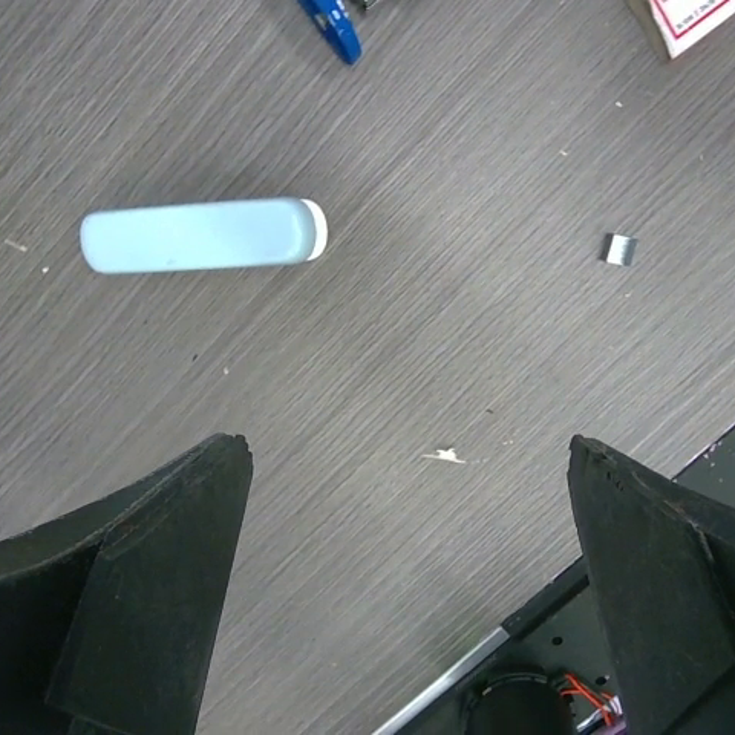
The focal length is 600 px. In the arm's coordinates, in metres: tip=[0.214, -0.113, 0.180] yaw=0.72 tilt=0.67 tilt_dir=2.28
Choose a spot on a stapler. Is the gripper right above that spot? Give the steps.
Stapler: pixel (329, 26)
Going straight down, the gripper lands at: (405, 340)
Gap right in the picture ~ -0.032 m
Gap up in the picture ~ 0.138 m
Picture right, in the arm's axes = (cos(yaw), sin(yaw)) = (cos(0.72), sin(0.72)) = (0.752, 0.659)
Picture up, in the arm's axes = (-sin(yaw), cos(yaw)) = (-0.659, 0.752)
Move = gap right * picture right + gap up * picture up = -0.032 * (0.752, 0.659) + 0.138 * (-0.659, 0.752) = (-0.115, 0.083) m
Target = tip + move = (0.214, -0.113) + (-0.115, 0.083) = (0.099, -0.030) m
Length of the move = sqrt((-0.115)**2 + 0.083**2) = 0.142 m
Lined up (within 0.02 m)? 0.142 >= 0.02, so no
